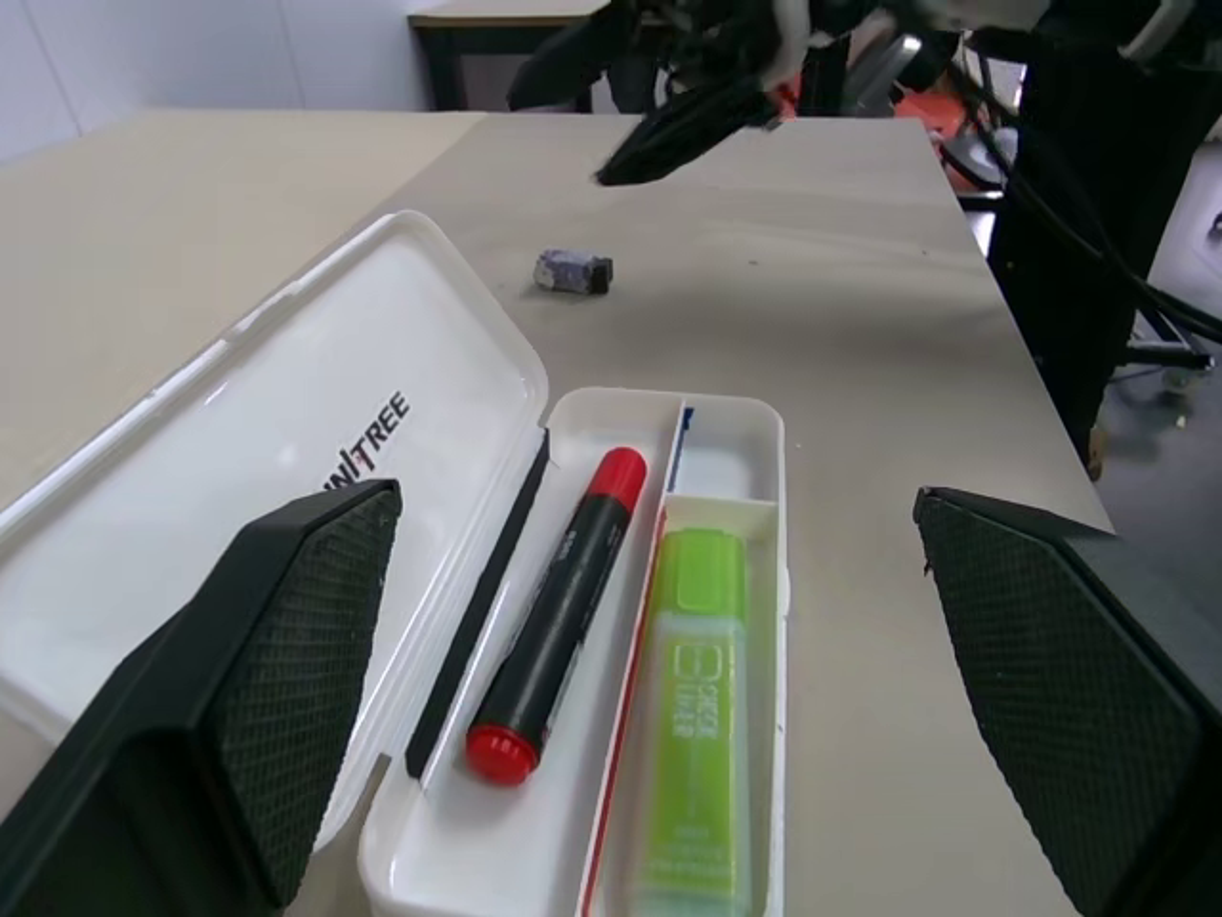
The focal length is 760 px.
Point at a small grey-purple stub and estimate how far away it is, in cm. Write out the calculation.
Location: (575, 274)
Opposite edges: (536, 267), (611, 277)
Apparent size = sqrt((611 - 536)^2 + (277 - 267)^2) = 76 px
True size ≈ 3.9 cm
Distance = focal length * true size / apparent size = 760 * 3.9 / 76 = 39.0 cm
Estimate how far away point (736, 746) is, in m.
0.177
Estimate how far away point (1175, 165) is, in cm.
71.2
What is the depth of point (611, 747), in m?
0.172
